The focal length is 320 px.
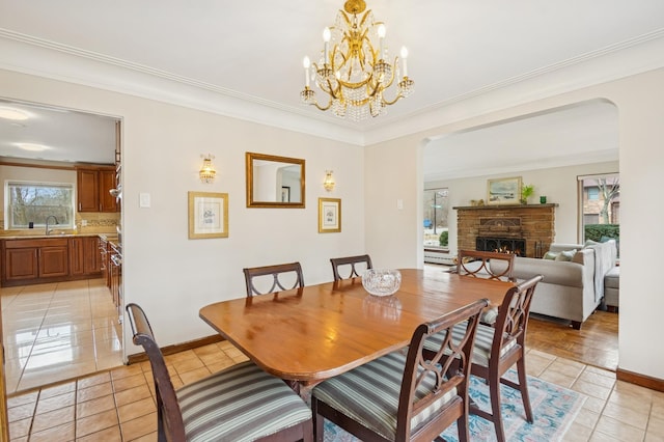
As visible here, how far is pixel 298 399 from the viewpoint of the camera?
4.25 ft

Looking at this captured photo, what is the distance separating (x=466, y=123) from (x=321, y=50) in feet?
5.75

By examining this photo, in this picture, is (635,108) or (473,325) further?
(635,108)

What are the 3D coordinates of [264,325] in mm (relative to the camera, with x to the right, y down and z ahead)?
(-311, 477, 1441)

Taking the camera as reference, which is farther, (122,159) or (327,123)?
(327,123)

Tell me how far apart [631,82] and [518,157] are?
4.03 metres

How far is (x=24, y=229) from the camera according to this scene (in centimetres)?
596

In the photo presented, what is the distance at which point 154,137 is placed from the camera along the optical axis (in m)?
2.74

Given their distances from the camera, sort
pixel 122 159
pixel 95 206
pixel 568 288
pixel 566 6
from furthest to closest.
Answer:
1. pixel 95 206
2. pixel 568 288
3. pixel 122 159
4. pixel 566 6

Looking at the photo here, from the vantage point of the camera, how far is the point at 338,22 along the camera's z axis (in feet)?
6.27

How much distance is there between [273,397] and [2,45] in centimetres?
288

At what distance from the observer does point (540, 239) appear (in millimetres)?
6516

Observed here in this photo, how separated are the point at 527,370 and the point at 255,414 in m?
2.35

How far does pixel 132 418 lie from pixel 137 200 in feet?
5.30

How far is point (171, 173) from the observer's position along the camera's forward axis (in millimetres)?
2828

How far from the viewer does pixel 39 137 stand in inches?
177

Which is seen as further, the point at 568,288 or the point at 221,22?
the point at 568,288

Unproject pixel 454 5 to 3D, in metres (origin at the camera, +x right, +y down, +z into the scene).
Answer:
(0.70, -1.23, 1.80)

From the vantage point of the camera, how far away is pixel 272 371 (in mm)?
1038

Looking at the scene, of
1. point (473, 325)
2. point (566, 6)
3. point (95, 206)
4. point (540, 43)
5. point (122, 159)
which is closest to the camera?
point (473, 325)

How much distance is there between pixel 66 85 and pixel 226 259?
6.15 ft

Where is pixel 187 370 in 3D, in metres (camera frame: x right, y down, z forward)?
(-1.17, 1.22, 2.56)

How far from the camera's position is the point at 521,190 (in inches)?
270
